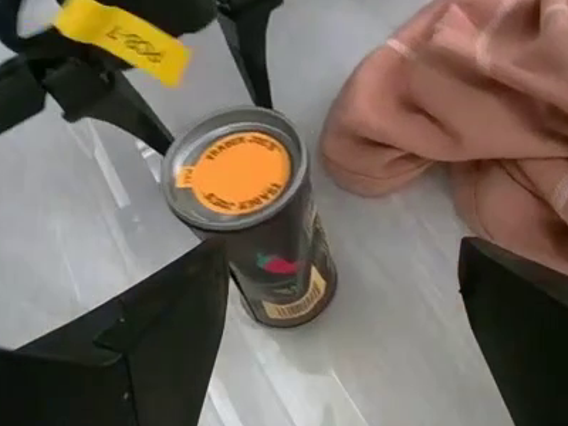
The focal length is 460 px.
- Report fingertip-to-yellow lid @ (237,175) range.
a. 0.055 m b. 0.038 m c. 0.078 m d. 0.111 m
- a
